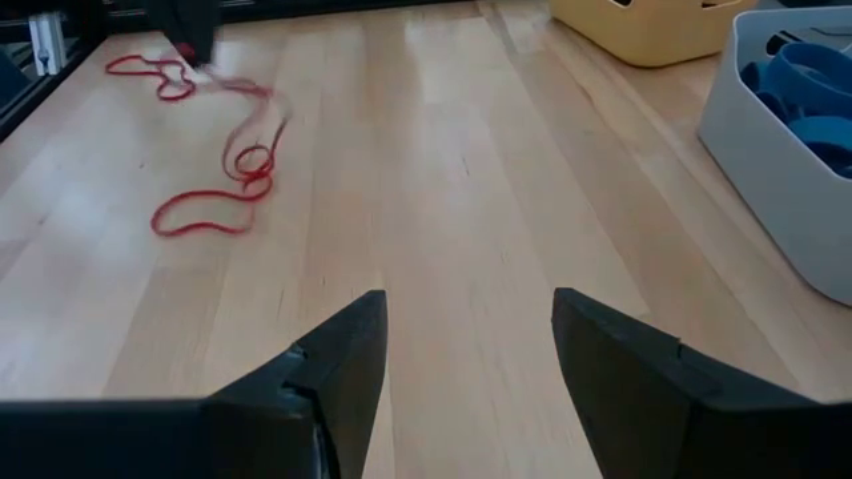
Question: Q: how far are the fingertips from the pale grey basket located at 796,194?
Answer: 232 mm.

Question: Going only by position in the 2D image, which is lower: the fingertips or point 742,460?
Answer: Point 742,460.

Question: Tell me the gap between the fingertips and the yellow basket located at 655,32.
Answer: 387 mm.

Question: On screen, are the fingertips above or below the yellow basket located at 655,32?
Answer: Below.

